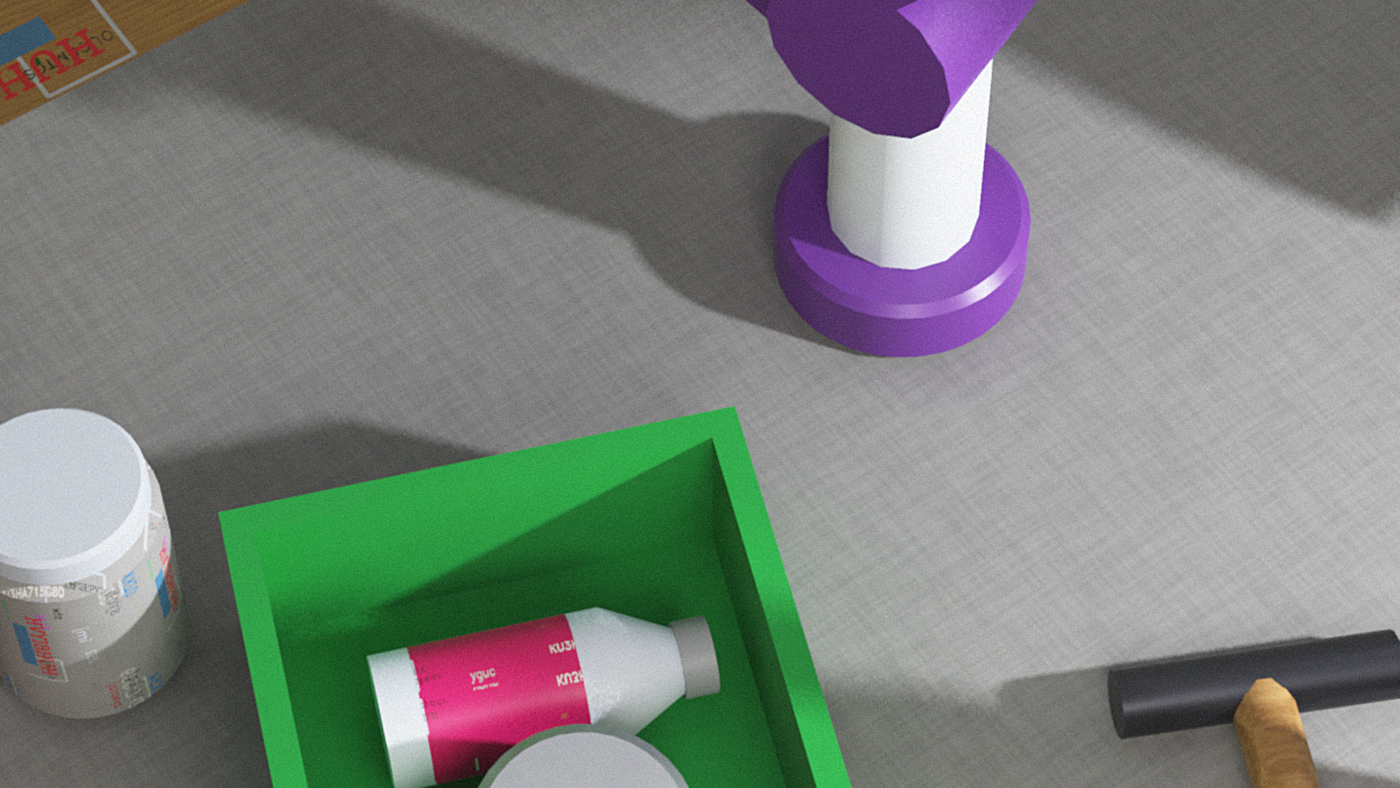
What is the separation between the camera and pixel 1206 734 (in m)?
1.375

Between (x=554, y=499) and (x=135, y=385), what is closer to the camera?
(x=554, y=499)

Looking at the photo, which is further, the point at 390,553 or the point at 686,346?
the point at 686,346

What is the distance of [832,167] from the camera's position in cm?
144.4

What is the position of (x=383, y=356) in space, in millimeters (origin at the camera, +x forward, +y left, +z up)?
(1480, 131, 15)

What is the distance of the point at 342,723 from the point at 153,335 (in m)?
0.207

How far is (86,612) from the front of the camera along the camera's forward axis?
1.316 m

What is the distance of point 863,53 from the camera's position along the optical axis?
4.389ft

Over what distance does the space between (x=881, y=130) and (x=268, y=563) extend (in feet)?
0.936

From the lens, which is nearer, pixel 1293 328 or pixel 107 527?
pixel 107 527

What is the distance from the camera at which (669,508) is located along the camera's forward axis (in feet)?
4.586

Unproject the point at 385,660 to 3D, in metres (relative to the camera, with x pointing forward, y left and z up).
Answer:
(1.336, 0.117, -0.099)

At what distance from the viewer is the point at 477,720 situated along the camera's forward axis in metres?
1.325

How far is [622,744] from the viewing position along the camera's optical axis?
1292 mm

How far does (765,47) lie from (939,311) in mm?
184

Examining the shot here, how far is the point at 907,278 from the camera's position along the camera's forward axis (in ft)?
4.779

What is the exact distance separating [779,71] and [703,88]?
34mm

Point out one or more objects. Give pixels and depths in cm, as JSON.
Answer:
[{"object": "jar", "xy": [84, 567], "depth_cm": 129.8}]
